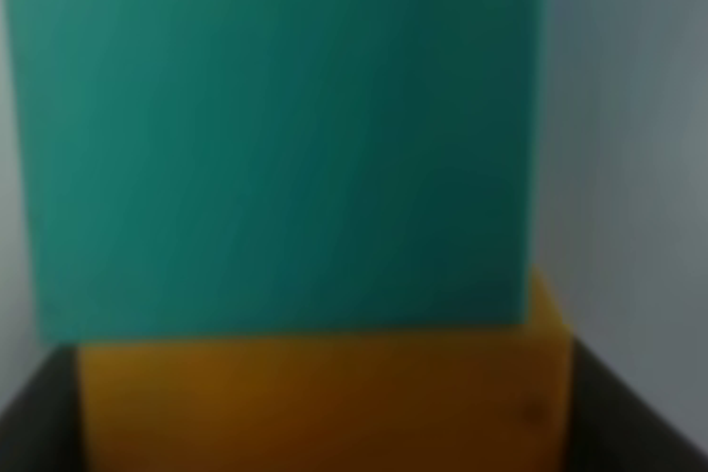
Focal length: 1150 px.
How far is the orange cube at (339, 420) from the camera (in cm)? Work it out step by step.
Real size ≈ 4.3 cm
Endpoints: (82, 420), (566, 420)
Size in pixels = 566 - 82 = 484 px
Depth = focal length · real size / size in pixels = 1150 · 4.3 / 484 = 10.2 cm
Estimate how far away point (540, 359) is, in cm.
10.2
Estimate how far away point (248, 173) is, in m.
0.090
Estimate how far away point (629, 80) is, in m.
0.129
